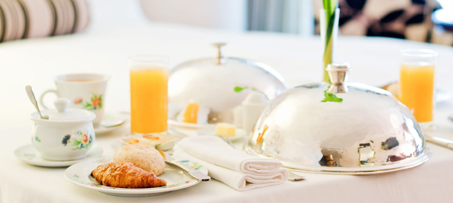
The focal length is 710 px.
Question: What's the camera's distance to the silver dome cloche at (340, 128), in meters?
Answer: 0.985

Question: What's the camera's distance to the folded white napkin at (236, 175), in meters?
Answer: 0.907

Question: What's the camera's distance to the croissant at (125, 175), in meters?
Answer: 0.869

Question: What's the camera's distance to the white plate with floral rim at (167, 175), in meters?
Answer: 0.944

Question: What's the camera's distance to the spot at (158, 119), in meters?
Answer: 1.185

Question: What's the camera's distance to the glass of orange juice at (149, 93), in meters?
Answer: 1.179

